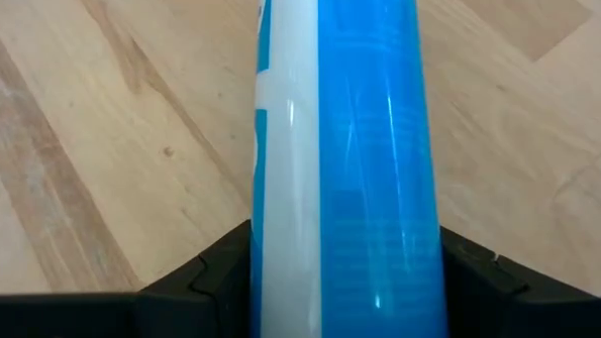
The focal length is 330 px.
is point (x=160, y=202) more distant from the lens than point (x=339, y=21)
Reply YES or NO. YES
Compute the depth of point (x=14, y=36) in camera coordinates. (in centimetres) Use a full sentence. The camera is separated from point (x=14, y=36) by 12.9 centimetres.
How far does point (x=36, y=269) lie from the point of view of this shot (centimetres)? Use a full sentence. In camera coordinates, point (x=36, y=269) has a depth of 9.3 centimetres.
If I'm looking through this camera, how far away is point (x=434, y=228) (centimetres)? Use a full sentence. The distance from the camera to point (x=434, y=228) is 7.3 centimetres.
Please report the distance between the lens and point (x=53, y=49). (in centimetres) Use a full sentence. Looking through the camera, point (x=53, y=49) is about 12.8 centimetres away.
i need the depth for point (x=536, y=85)
(in centimetres) Use a full sentence. Along the camera's viewing axis, point (x=536, y=85) is 14.3 centimetres out.
